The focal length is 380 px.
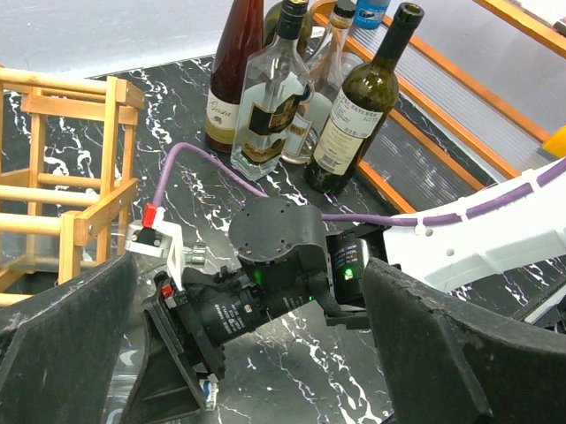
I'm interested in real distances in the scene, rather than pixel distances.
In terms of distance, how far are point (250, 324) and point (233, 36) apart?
36.4 cm

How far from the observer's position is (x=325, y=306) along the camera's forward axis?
1.048 feet

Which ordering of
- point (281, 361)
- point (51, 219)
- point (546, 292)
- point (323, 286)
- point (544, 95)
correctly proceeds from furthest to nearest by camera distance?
point (544, 95) → point (546, 292) → point (281, 361) → point (323, 286) → point (51, 219)

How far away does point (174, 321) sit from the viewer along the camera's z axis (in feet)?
0.99

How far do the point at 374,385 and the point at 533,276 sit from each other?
0.35 m

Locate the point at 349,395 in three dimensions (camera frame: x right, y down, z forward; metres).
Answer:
(0.079, 0.220, 0.461)

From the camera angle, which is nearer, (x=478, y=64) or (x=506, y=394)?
(x=506, y=394)

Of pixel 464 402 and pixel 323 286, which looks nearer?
pixel 464 402

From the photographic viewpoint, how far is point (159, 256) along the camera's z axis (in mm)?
321

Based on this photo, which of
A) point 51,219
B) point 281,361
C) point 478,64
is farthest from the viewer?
point 478,64

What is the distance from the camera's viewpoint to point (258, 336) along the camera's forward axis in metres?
0.47

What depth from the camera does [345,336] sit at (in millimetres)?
502

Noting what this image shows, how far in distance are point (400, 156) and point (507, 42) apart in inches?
10.58

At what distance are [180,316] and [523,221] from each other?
0.25 meters

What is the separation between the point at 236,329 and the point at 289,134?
369 mm

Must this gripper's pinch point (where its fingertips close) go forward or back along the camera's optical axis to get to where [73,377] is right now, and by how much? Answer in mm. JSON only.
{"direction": "back", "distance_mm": 54}

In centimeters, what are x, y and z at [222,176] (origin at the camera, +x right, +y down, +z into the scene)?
(-9.8, -5.7, 60.8)

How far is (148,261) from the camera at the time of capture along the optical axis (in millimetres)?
332

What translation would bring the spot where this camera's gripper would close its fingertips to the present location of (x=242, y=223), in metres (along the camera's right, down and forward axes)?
(-0.016, -0.011, 0.139)

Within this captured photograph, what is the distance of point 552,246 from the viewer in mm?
264

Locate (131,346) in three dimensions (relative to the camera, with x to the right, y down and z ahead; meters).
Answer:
(-0.175, 0.156, 0.426)

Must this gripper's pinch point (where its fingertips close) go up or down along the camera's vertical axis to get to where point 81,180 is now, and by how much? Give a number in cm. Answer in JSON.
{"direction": "up", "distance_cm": 5.5}

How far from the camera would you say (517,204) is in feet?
0.88

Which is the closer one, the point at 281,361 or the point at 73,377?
the point at 73,377

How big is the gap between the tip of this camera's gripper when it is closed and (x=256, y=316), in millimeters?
189

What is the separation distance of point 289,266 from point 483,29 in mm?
688

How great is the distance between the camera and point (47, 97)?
1.315 ft
